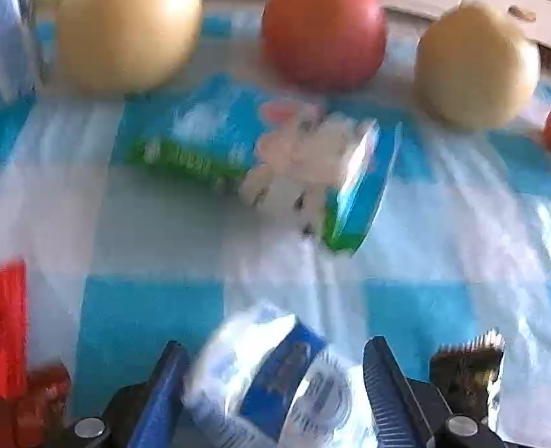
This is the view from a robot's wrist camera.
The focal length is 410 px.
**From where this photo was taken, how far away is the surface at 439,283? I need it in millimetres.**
About 172 mm.

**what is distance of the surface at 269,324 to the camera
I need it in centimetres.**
Approximately 12.2 cm.

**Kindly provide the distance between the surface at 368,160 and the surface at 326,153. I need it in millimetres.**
Roughly 18 mm.

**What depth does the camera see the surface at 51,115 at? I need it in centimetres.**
Around 19.2 cm.

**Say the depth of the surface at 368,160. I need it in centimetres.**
The camera is 16.4 cm from the surface at 368,160.

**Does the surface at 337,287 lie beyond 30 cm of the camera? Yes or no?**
no

